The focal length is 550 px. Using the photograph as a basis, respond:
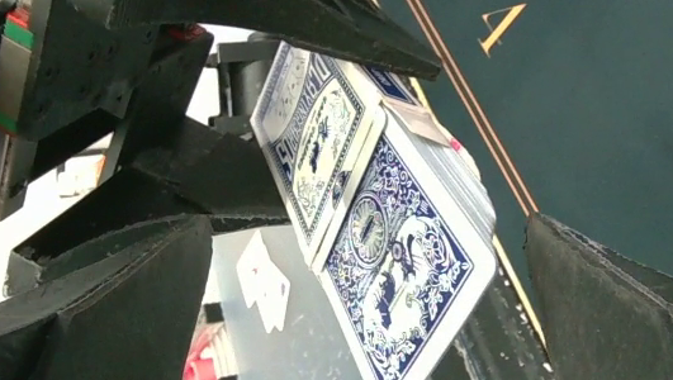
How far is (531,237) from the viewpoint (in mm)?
139

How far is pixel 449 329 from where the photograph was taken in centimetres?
12.6

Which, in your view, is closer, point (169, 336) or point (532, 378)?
point (169, 336)

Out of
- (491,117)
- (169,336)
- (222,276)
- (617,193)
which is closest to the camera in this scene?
(169,336)

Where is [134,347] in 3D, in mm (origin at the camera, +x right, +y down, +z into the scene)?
(-36, 29, 104)

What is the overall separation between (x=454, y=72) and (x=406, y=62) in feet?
0.816

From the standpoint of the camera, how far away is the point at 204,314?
86.3cm

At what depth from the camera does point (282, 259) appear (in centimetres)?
65.6

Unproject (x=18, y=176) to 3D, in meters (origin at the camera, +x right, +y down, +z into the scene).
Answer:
(-0.082, -0.004, 0.146)

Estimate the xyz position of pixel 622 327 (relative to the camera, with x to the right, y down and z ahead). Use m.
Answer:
(0.047, 0.023, 0.089)

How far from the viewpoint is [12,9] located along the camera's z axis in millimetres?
120

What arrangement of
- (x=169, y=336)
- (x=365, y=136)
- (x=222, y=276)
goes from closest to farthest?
(x=169, y=336) < (x=365, y=136) < (x=222, y=276)

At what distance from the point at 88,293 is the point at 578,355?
91mm

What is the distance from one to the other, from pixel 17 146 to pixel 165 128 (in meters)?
0.070

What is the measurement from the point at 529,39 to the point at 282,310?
0.436 metres

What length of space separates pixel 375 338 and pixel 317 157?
0.205ft

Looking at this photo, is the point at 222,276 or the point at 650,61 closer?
the point at 650,61

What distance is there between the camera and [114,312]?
3.78 inches

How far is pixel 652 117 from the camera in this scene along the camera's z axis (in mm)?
282

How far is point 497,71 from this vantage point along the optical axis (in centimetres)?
37.2

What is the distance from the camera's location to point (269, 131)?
0.735ft

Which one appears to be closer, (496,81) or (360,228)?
(360,228)

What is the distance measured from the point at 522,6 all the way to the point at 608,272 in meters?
0.298
